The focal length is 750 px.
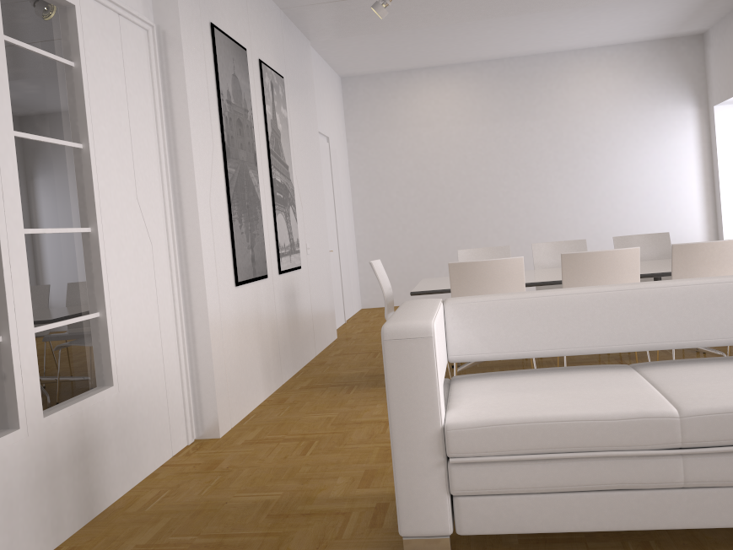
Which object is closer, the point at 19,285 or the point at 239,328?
the point at 19,285

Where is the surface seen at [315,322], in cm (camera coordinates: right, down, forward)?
(-51, 47, 739)

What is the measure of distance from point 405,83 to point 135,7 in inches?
285

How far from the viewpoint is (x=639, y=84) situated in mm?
10589

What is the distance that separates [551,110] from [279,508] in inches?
345

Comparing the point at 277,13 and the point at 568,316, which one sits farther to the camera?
the point at 277,13

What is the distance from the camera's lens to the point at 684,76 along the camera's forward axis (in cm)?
1050

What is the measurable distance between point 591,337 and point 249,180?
3.20 metres

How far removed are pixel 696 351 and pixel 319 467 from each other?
3518 millimetres

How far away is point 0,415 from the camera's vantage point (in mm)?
2855

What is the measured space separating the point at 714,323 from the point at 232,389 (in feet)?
9.77

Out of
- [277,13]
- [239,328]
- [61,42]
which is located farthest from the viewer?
[277,13]

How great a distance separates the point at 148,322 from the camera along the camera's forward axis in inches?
161

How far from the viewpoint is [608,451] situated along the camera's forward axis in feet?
8.00

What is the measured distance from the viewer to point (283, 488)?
3547mm

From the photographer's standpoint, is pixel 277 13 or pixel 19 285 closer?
pixel 19 285

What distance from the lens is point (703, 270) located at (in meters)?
4.57

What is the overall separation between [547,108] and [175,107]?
750 centimetres

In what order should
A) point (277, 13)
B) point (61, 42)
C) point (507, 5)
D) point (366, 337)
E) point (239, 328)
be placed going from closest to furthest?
point (61, 42), point (239, 328), point (277, 13), point (507, 5), point (366, 337)

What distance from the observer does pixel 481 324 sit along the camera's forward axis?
10.2ft

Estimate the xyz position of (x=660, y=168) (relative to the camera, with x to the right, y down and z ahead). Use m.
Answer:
(4.20, -1.52, 10.63)

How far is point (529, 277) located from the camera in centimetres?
557

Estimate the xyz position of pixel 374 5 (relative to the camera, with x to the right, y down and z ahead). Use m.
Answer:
(0.07, -2.29, 6.28)
